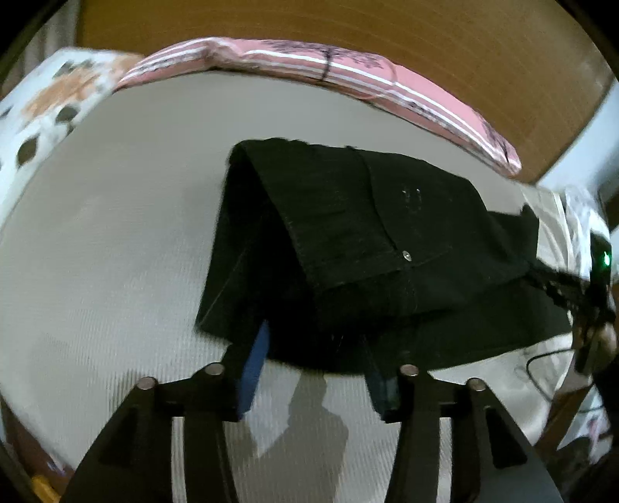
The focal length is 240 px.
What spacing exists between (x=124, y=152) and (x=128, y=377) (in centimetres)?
24.1

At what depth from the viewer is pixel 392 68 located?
14.18 inches

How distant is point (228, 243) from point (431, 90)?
0.556 meters

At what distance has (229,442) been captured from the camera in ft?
0.372

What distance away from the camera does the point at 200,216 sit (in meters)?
0.186

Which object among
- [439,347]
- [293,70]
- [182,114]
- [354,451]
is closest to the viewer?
[354,451]

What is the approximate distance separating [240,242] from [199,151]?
140 mm

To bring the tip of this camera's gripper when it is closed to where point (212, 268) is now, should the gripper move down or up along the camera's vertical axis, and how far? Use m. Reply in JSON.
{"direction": "up", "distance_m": 0.030}

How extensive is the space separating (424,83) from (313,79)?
259 mm

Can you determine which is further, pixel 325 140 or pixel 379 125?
pixel 379 125

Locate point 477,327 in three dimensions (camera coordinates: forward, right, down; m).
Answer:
(0.205, 0.181, 0.070)

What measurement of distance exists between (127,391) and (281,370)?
111mm

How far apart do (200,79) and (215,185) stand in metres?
0.312

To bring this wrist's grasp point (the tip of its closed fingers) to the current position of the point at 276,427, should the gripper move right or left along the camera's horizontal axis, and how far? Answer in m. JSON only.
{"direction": "left", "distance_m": 0.022}

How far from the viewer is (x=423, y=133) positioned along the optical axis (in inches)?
17.09

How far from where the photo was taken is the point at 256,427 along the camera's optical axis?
123mm

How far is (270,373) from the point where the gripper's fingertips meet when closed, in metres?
0.049

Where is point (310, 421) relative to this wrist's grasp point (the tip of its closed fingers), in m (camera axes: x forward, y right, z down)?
(0.004, 0.000, 0.072)

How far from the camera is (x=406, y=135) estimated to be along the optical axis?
39.3 cm

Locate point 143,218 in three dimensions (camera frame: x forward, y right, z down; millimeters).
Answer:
(168, -145, -38)

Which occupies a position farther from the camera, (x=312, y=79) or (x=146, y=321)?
(x=312, y=79)

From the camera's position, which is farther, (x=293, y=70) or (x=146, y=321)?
(x=293, y=70)

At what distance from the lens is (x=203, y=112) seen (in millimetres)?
260

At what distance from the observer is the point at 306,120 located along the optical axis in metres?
0.308

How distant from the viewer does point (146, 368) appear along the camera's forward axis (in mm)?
119

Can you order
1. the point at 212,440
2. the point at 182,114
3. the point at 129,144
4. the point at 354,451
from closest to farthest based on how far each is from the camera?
the point at 212,440
the point at 354,451
the point at 129,144
the point at 182,114

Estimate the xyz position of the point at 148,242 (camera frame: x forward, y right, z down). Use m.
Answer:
(0.160, -0.131, -0.016)
